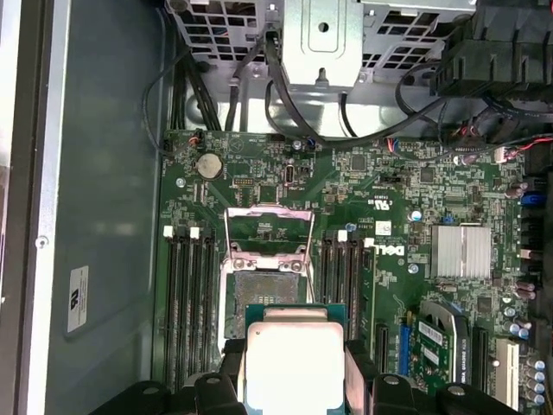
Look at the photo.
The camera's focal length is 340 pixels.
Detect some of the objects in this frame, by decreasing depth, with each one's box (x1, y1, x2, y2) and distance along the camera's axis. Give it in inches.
- black cable: [339, 93, 358, 137]; 11.6 in
- green computer motherboard: [153, 131, 527, 398]; 11.2 in
- black RAM slot: [346, 240, 363, 340]; 11.0 in
- black RAM slot: [320, 238, 333, 303]; 11.0 in
- black RAM slot: [201, 237, 214, 372]; 10.9 in
- black RAM slot: [188, 239, 202, 376]; 10.9 in
- black RAM slot: [341, 241, 355, 340]; 10.9 in
- black RAM slot: [174, 237, 190, 391]; 10.9 in
- black RAM slot: [164, 239, 178, 387]; 10.9 in
- black cable: [395, 61, 440, 129]; 10.8 in
- silver heat sink: [431, 226, 492, 278]; 10.7 in
- black RAM slot: [472, 327, 489, 393]; 10.7 in
- black RAM slot: [375, 323, 389, 374]; 10.7 in
- black cable: [225, 33, 264, 131]; 10.7 in
- black cable: [142, 45, 190, 157]; 10.6 in
- black cable: [483, 95, 553, 124]; 8.9 in
- black cable: [265, 38, 446, 150]; 8.4 in

